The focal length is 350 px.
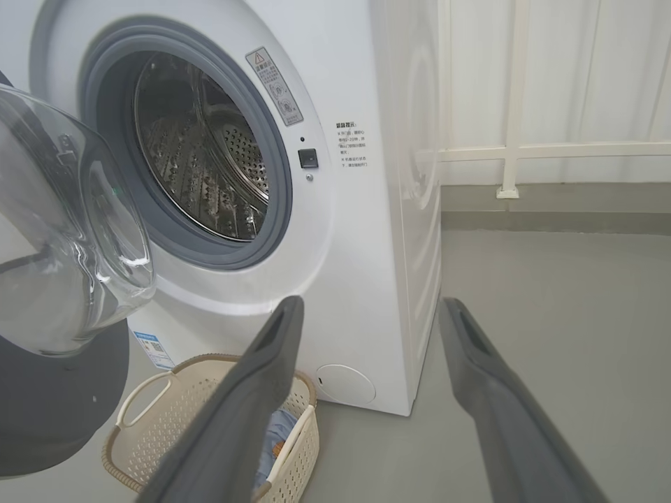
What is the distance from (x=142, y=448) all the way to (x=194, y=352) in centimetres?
19.2

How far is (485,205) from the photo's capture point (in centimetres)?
115.6

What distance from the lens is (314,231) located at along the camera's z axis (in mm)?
463

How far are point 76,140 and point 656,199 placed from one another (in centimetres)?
139.2

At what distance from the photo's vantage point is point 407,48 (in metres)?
0.418

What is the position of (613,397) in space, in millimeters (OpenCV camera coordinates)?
(485, 253, 539)

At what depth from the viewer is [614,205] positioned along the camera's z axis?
0.995 meters

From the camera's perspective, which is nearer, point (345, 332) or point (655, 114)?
point (345, 332)

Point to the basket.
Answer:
[193,406]

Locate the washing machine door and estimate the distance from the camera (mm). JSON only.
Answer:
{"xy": [4, 412], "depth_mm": 244}

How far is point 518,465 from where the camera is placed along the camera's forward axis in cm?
5.6

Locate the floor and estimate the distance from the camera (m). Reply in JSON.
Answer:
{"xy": [614, 335], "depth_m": 0.653}

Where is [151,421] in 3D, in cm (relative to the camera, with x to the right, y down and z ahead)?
(-30.6, 28.2, 56.7)

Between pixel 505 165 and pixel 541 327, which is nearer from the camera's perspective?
pixel 541 327

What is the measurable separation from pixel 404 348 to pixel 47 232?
16.60 inches

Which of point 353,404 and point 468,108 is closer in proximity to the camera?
point 353,404

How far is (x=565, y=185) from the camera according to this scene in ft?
3.904

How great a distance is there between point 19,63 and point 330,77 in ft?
1.485

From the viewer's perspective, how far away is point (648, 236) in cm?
93.2

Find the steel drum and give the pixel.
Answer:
(207, 175)

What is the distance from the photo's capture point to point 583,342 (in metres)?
0.653
